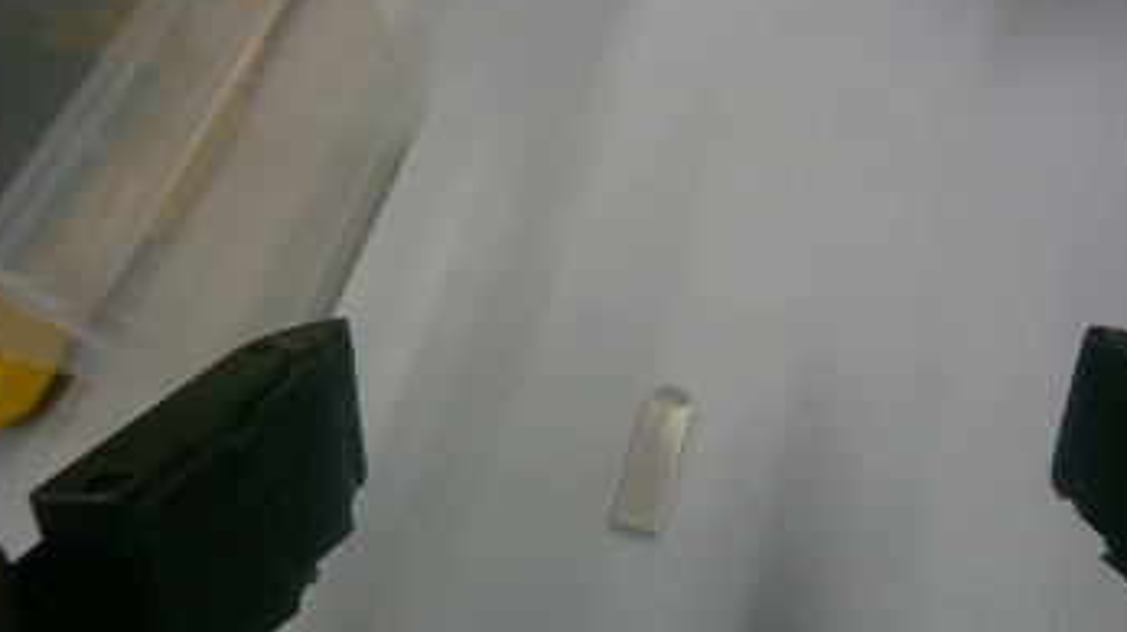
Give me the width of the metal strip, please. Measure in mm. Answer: About 14 mm.
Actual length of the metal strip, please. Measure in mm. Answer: About 39 mm.
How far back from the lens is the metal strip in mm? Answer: About 185 mm.
